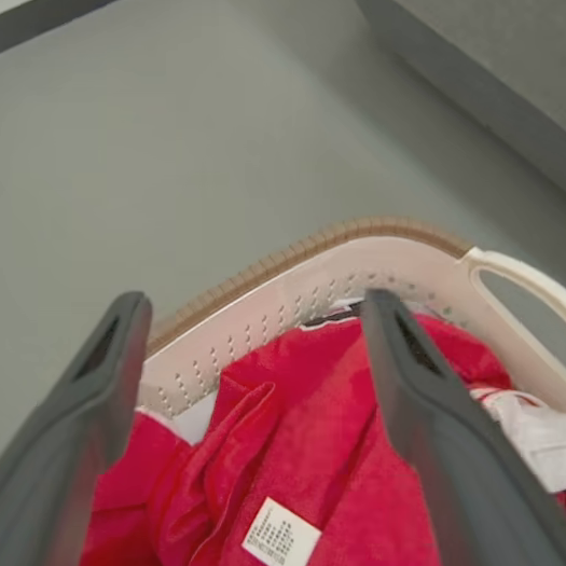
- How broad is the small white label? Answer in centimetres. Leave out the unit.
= 3.2
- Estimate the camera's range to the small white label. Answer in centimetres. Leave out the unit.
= 25.8
